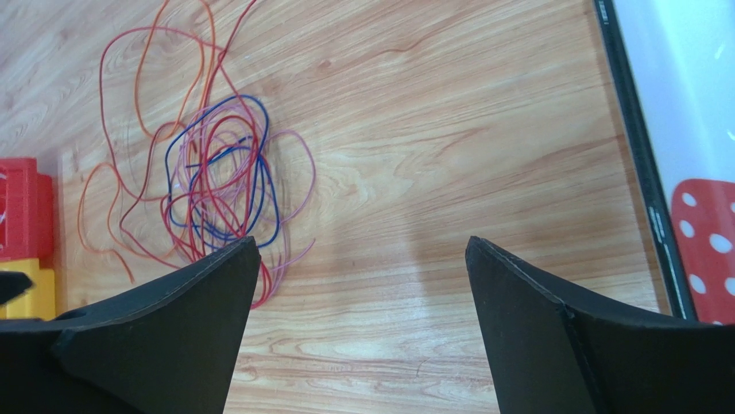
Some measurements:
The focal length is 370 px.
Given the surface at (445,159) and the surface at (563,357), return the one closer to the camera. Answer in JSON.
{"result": "surface at (563,357)"}

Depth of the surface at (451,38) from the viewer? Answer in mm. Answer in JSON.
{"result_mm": 207}

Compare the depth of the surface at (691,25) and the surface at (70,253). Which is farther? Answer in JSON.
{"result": "surface at (70,253)"}

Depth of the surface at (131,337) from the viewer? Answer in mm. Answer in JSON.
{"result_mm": 70}

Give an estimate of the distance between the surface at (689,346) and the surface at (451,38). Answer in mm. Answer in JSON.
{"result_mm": 195}

